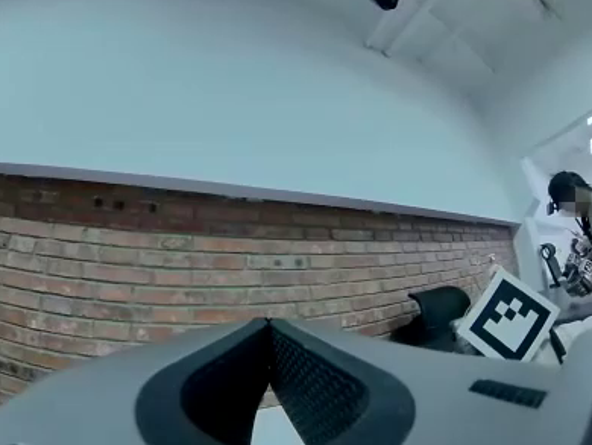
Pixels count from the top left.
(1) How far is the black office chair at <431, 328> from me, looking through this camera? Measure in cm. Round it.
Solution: 76
